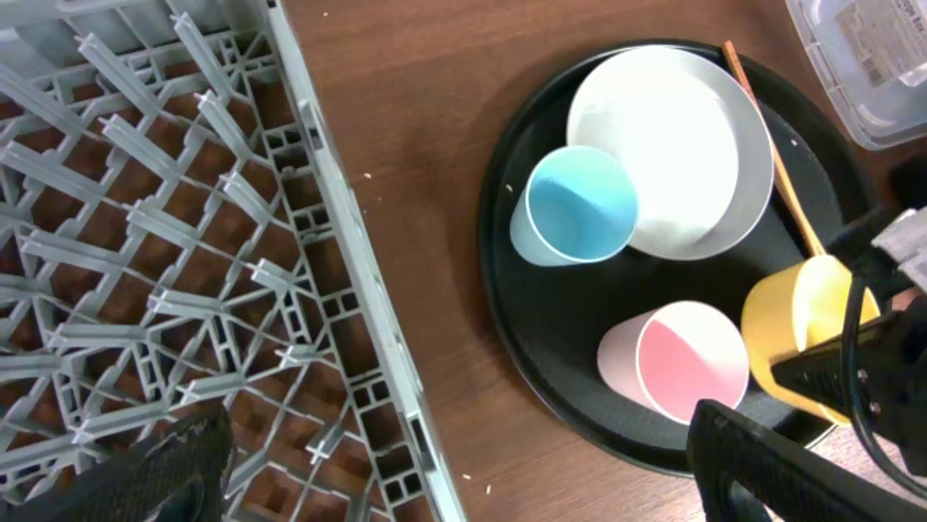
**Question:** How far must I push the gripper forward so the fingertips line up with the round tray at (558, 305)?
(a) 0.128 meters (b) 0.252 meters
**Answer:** (b) 0.252 meters

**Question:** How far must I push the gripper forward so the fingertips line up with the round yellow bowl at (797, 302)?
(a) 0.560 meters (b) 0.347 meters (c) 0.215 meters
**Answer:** (c) 0.215 meters

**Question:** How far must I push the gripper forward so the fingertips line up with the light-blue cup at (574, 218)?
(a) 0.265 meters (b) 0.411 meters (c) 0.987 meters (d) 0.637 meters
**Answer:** (a) 0.265 meters

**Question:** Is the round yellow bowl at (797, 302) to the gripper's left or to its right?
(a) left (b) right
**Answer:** (b) right

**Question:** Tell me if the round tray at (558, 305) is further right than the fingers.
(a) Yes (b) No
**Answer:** (a) Yes

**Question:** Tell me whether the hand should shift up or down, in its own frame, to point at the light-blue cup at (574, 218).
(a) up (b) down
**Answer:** (b) down

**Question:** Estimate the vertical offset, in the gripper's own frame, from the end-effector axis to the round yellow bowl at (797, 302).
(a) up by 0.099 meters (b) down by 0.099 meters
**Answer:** (b) down by 0.099 meters

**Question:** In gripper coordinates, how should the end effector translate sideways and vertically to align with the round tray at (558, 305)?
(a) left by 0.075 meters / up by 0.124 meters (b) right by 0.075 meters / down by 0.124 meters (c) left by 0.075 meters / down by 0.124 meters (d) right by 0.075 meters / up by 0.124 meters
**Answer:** (b) right by 0.075 meters / down by 0.124 meters

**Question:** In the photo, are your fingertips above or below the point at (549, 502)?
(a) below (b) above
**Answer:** (b) above

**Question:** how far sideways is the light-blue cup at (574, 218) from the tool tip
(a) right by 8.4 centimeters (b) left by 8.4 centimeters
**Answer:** (a) right by 8.4 centimeters

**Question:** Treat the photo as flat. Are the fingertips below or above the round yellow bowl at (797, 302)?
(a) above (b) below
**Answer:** (b) below

